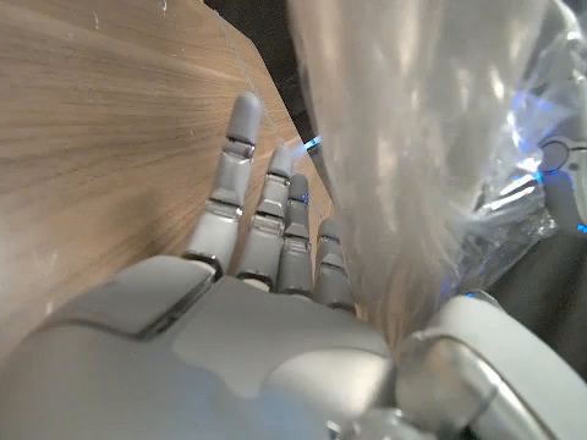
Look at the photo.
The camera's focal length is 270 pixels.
> Is the point at column 170, row 58 more than 0.58 m from where the picture was taken?
(a) No
(b) Yes
a
> Is the point at column 91, row 104 more than 0.41 m from where the picture was taken?
(a) Yes
(b) No
b
> Is the point at column 124, row 179 more than 0.076 m from where the picture was taken?
(a) Yes
(b) No
a
